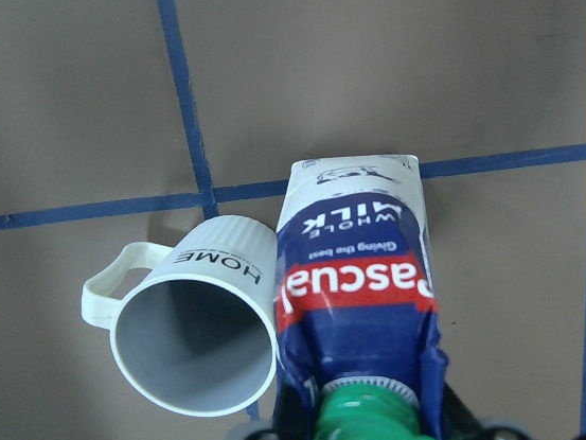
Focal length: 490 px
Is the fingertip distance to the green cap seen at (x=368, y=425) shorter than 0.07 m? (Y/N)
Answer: Y
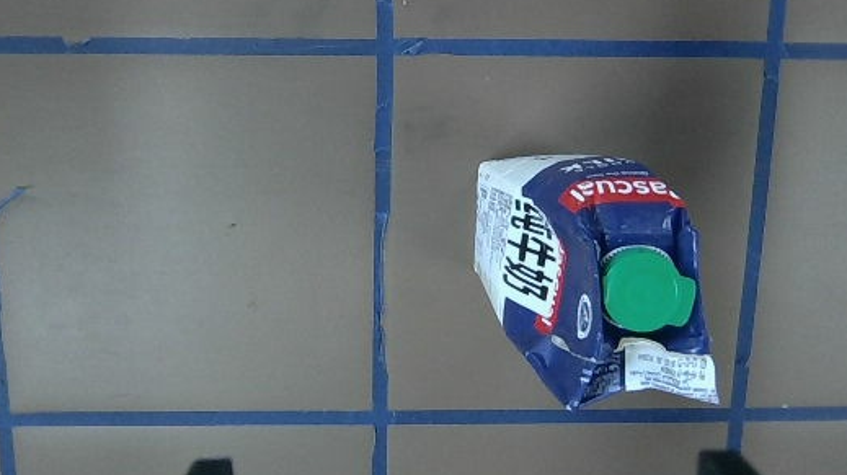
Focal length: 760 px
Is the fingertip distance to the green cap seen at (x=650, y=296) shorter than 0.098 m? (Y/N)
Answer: N
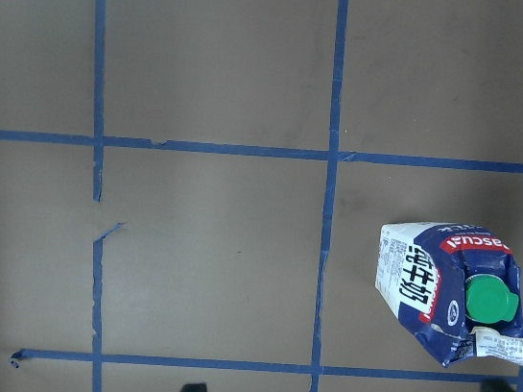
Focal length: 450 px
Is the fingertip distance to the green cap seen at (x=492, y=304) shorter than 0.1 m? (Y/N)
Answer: N
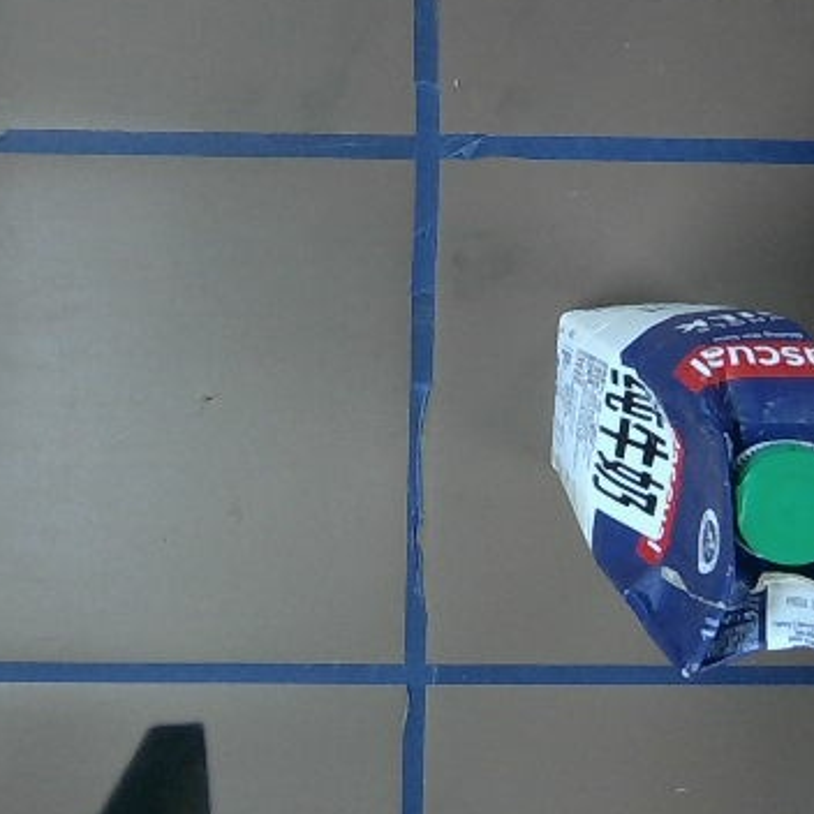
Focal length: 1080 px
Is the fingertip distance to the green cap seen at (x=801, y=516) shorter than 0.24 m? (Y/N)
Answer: Y
